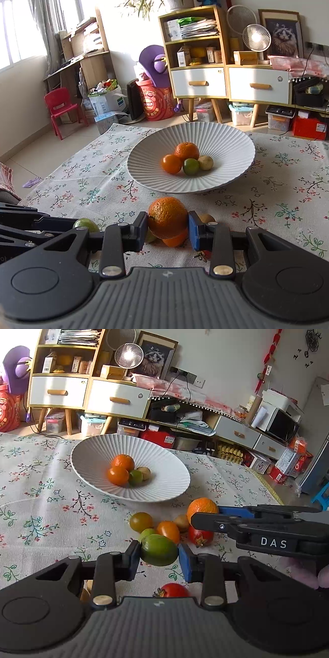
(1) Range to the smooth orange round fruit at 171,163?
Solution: About 30 centimeters
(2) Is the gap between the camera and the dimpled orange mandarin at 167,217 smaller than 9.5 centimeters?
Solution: No
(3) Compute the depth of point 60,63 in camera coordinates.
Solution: About 196 centimeters
